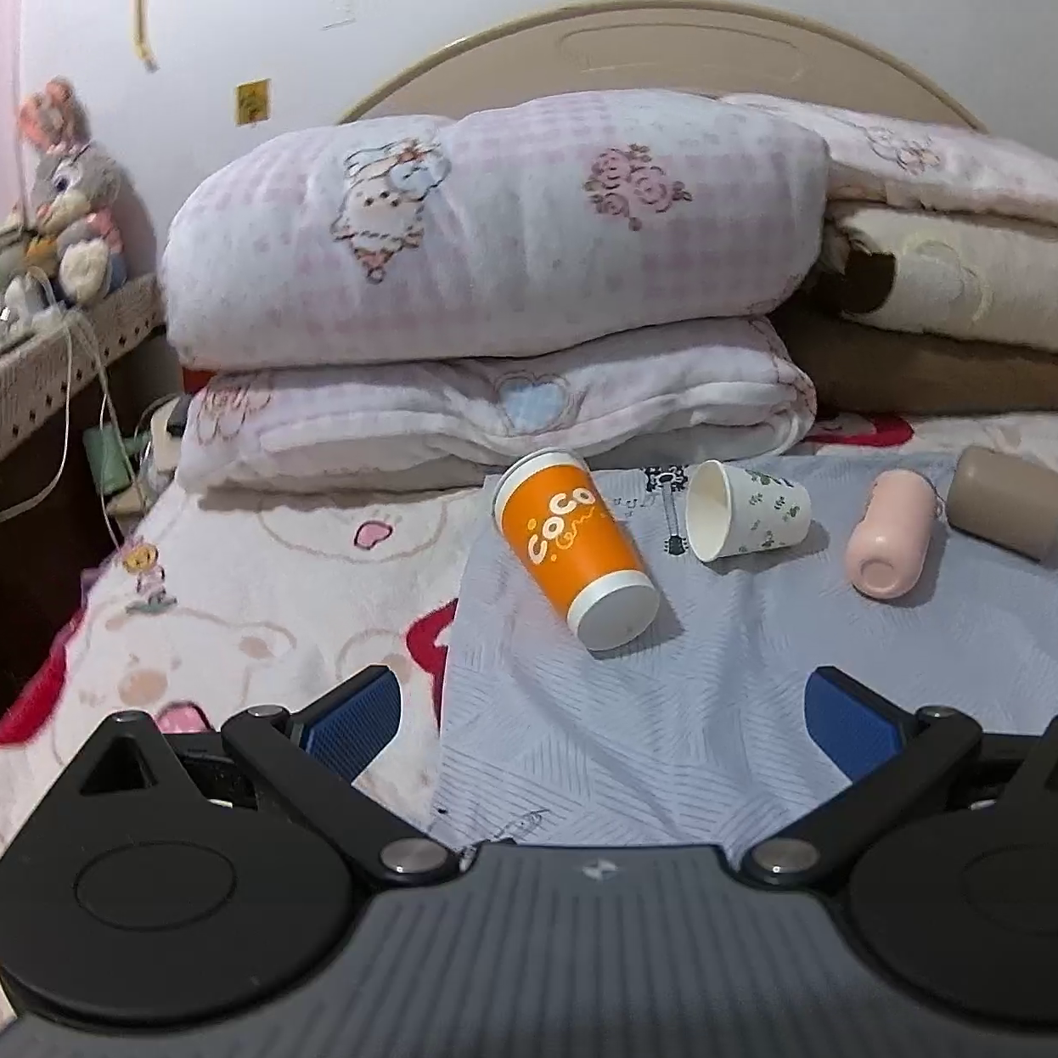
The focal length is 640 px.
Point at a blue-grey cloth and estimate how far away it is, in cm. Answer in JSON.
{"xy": [674, 737], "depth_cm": 35.6}
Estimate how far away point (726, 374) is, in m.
0.564
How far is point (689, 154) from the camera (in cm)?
46.9
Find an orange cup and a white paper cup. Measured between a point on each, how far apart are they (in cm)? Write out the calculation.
Orange cup: pixel (552, 515), depth ≈ 43.1 cm
White paper cup: pixel (740, 511), depth ≈ 44.3 cm
Offset across the image ≈ 13.3 cm
Depth offset = 44.3 - 43.1 = 1.2 cm
Distance = sqrt(offset across the image^2 + depth offset^2) = sqrt(13.3^2 + 1.2^2) = 13.4 cm
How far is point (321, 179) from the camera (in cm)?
47.0
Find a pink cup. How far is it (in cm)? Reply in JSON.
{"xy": [886, 549], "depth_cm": 41.6}
